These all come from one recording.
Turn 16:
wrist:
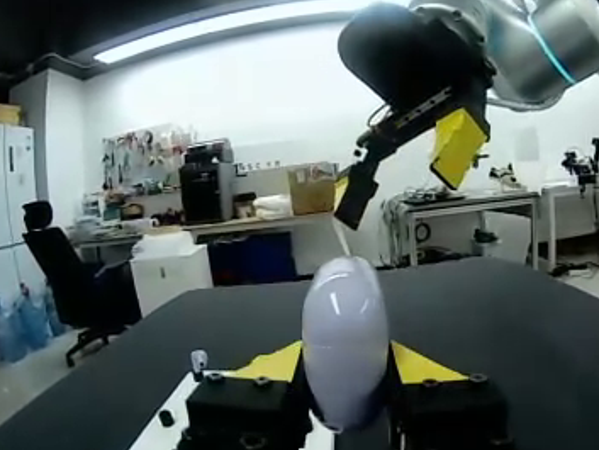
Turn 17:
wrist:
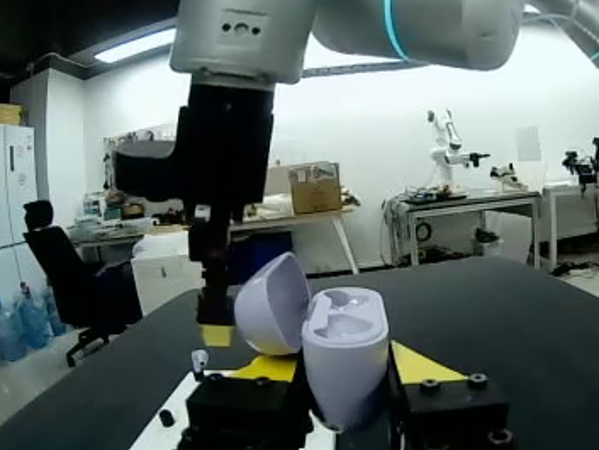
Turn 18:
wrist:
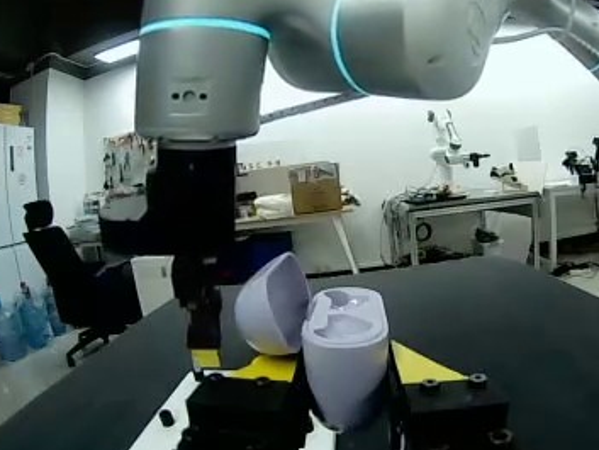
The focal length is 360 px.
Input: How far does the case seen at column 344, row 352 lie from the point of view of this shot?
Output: 10 cm
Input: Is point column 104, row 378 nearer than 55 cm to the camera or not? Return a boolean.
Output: true
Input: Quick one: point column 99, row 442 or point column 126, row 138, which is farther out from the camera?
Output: point column 126, row 138
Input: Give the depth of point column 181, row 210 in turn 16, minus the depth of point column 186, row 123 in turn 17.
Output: 304 cm
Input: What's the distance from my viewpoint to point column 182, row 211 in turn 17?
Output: 321 cm
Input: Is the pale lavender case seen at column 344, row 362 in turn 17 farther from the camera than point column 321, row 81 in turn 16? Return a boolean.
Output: false
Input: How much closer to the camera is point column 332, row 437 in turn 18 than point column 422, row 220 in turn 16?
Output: 243 cm
